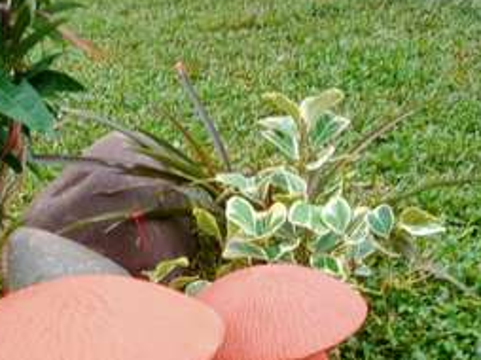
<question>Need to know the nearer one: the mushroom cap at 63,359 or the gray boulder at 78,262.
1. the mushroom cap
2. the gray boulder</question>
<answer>1. the mushroom cap</answer>
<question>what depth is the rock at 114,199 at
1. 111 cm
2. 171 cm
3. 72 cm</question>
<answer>2. 171 cm</answer>
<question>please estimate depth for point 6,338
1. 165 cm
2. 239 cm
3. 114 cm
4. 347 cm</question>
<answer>3. 114 cm</answer>
